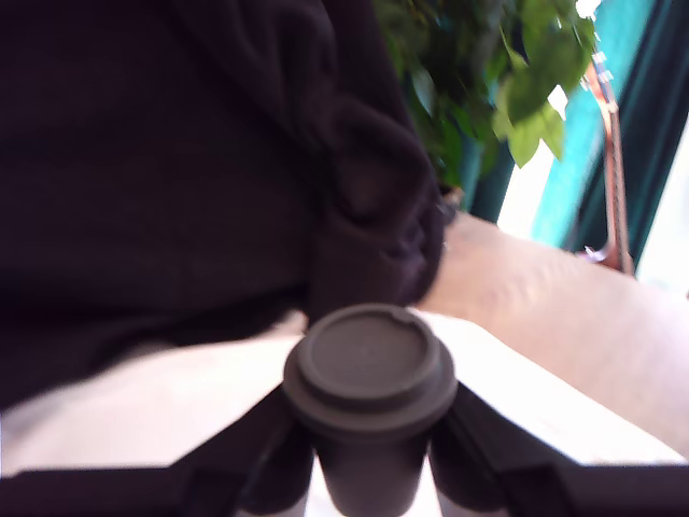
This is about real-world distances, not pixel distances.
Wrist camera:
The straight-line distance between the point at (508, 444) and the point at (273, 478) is 4.2 centimetres.
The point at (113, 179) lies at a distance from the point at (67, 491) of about 18.8 centimetres.
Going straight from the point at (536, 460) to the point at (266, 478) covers 4.4 centimetres.
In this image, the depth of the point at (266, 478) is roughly 8.3 centimetres.
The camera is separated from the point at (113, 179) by 21.8 centimetres.
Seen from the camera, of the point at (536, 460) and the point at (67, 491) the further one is the point at (536, 460).
